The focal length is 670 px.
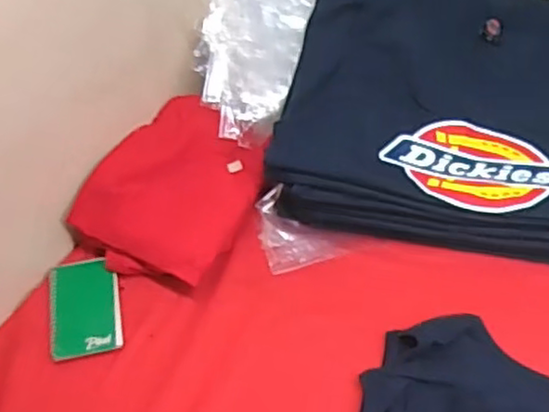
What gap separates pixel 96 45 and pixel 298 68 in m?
0.262

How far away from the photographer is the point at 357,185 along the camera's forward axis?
0.832 metres

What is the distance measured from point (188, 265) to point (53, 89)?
0.881ft

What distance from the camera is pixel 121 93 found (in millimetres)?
882

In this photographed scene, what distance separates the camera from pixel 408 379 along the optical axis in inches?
27.48

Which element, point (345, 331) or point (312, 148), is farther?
point (312, 148)

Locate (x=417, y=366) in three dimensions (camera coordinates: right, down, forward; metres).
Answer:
(0.149, 0.168, 0.708)

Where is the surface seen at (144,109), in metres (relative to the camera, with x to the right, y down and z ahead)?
(-0.180, -0.134, 0.923)

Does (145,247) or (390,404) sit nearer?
(390,404)

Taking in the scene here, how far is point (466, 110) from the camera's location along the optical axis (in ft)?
2.868

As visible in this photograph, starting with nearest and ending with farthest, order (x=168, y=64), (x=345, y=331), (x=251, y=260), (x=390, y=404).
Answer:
(x=390, y=404), (x=345, y=331), (x=251, y=260), (x=168, y=64)

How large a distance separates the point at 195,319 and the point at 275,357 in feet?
0.369

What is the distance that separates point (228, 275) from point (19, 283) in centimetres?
26.3

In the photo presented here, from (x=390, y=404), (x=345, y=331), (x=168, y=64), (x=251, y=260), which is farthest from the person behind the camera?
(x=168, y=64)

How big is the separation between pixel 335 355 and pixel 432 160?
278 millimetres

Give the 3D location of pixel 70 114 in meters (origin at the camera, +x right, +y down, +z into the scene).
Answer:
(-0.256, -0.115, 0.835)

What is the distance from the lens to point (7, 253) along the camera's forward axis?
0.806m

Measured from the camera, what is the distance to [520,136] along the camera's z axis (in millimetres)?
860

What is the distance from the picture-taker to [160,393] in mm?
737

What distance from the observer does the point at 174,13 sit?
903 millimetres

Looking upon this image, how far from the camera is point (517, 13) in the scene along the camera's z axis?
90.9cm

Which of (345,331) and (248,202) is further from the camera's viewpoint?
(248,202)

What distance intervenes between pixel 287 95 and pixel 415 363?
0.385 metres
